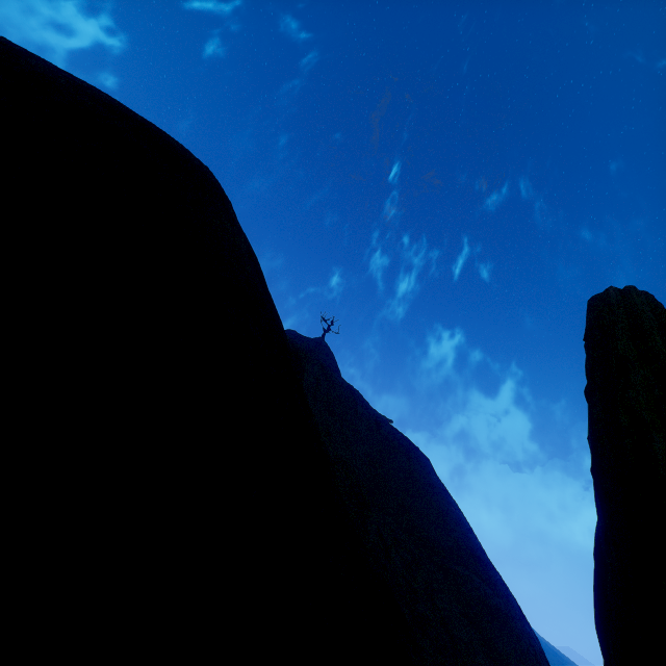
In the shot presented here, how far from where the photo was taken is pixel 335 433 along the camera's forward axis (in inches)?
581

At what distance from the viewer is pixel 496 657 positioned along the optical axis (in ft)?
36.7

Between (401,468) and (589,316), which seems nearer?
(589,316)

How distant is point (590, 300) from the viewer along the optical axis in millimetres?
1510

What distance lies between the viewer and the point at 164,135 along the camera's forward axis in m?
2.87

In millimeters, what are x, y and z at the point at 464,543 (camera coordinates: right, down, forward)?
(6708, 10738, 16969)

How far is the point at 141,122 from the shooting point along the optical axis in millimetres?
2646

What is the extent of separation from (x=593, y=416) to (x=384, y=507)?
1705 centimetres

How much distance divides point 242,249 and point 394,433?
19748 millimetres

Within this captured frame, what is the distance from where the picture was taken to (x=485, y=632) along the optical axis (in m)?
11.8

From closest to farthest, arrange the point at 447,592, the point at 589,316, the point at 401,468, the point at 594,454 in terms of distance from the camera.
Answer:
the point at 594,454 → the point at 589,316 → the point at 447,592 → the point at 401,468

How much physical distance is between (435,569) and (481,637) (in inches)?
87.8

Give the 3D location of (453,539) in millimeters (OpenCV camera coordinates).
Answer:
(6046, 10390, 16750)

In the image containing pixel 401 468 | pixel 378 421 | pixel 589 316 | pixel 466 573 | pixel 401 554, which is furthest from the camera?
pixel 378 421

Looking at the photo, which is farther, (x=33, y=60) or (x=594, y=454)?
(x=33, y=60)

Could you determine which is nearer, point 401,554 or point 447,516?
point 401,554

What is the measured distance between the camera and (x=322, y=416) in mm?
14055

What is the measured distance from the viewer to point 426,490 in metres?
18.3

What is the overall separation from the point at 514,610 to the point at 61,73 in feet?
68.4

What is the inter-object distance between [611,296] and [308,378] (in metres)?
11.6

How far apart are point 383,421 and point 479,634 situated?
36.4 feet

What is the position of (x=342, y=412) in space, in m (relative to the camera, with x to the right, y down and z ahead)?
(0.49, 3.92, 16.39)

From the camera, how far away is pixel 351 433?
16312mm
